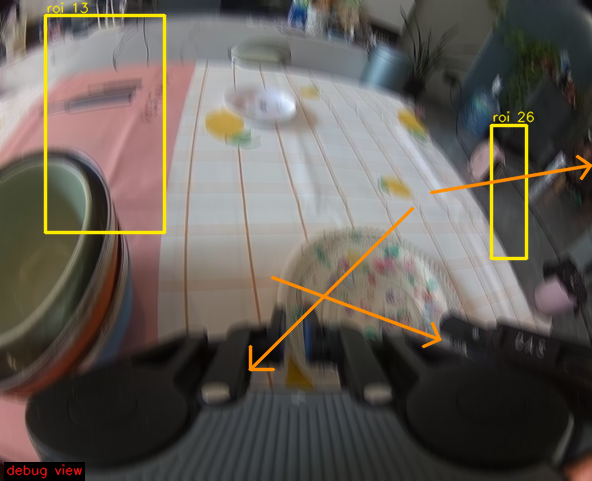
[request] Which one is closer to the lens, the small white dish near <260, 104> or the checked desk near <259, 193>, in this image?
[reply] the checked desk
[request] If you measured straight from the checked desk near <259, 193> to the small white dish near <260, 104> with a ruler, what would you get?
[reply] 16.8 cm
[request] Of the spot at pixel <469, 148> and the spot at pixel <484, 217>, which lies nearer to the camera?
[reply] the spot at pixel <484, 217>
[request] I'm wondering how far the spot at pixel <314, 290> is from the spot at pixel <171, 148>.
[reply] 20.2 cm
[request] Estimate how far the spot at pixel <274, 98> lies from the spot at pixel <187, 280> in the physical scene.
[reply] 28.8 cm
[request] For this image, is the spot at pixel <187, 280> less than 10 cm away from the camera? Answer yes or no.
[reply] no
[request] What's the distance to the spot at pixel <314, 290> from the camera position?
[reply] 18.3 cm
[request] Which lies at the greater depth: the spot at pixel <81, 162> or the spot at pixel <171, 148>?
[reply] the spot at pixel <171, 148>
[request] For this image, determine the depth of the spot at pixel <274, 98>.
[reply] 34.6 cm
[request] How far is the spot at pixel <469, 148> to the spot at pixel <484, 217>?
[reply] 165.7 cm
